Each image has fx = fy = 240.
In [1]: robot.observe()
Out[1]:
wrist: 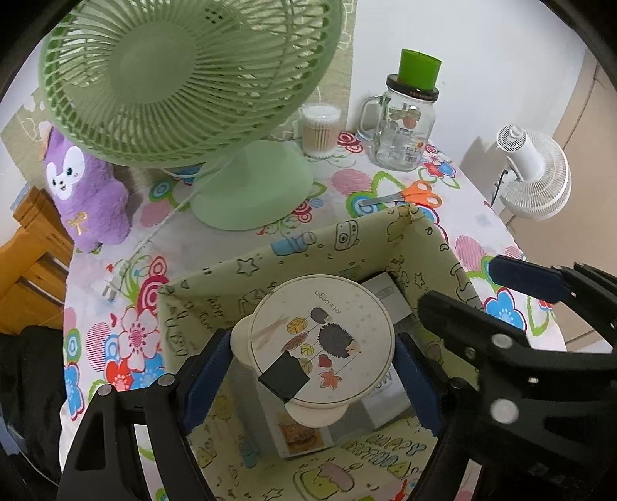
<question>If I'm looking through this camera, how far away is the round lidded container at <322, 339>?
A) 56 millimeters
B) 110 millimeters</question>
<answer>B)</answer>
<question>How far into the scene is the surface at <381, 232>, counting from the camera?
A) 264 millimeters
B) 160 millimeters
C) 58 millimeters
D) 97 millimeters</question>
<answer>B)</answer>
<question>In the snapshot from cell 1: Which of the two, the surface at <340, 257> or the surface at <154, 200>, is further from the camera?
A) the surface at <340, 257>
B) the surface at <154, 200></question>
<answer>B)</answer>
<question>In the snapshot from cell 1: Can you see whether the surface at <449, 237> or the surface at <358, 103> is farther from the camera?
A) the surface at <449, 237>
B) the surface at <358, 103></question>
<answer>B)</answer>
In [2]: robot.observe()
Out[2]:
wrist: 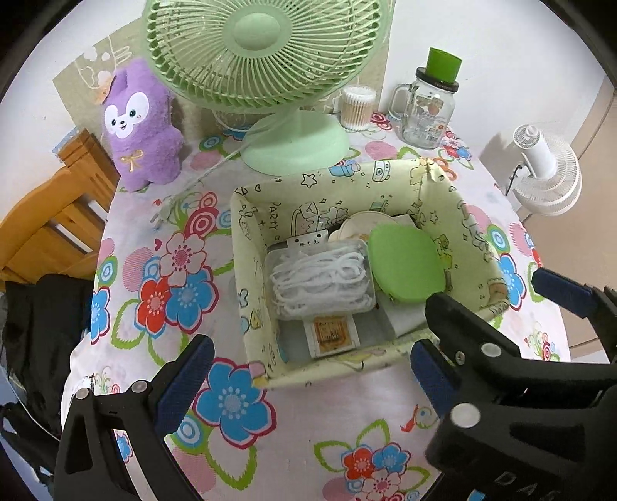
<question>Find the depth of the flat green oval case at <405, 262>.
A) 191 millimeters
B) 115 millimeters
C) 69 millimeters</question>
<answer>A)</answer>
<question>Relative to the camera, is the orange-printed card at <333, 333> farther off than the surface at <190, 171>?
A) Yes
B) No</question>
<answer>B)</answer>
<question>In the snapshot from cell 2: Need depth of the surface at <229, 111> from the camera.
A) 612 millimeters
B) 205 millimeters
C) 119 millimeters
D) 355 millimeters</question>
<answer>B)</answer>
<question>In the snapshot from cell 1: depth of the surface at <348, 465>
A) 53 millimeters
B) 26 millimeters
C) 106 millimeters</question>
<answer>C)</answer>
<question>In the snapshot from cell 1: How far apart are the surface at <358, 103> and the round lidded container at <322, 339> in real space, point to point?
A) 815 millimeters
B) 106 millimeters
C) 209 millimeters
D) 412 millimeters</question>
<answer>D)</answer>
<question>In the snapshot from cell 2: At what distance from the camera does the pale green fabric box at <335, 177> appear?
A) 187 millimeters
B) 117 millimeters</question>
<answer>A)</answer>
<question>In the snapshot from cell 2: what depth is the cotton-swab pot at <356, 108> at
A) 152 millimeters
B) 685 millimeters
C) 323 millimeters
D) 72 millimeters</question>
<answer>C)</answer>
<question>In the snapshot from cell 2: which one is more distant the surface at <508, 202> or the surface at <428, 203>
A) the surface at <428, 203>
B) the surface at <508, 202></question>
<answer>B)</answer>
